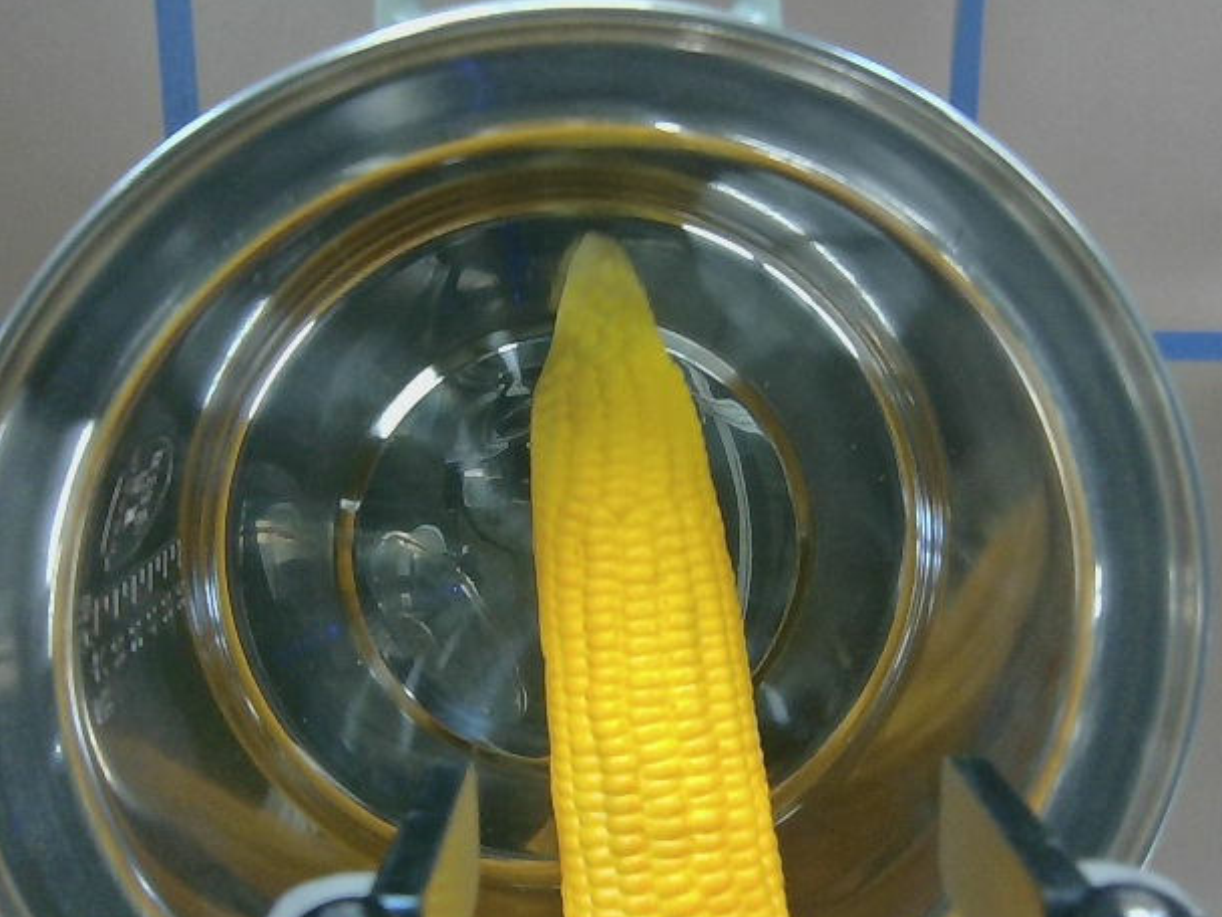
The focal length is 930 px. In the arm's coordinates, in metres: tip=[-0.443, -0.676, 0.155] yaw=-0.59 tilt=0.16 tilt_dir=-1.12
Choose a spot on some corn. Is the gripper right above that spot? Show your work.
Corn: pixel (636, 582)
Where the gripper would land: (661, 692)
Error right in the picture: about -0.004 m
Error up in the picture: about 0.022 m
Picture right, in the arm's axes = (cos(yaw), sin(yaw)) = (cos(-0.59), sin(-0.59)) = (0.831, -0.556)
Picture up, in the arm's axes = (-sin(yaw), cos(yaw)) = (0.556, 0.831)
Move = error right * picture right + error up * picture up = -0.004 * (0.831, -0.556) + 0.022 * (0.556, 0.831) = (0.009, 0.021) m
New position = tip + move = (-0.443, -0.676) + (0.009, 0.021) = (-0.434, -0.655) m
Distance to move = sqrt(0.009^2 + 0.021^2) = 0.023 m
Lined up (within 0.02 m)? 0.023 >= 0.02, so no
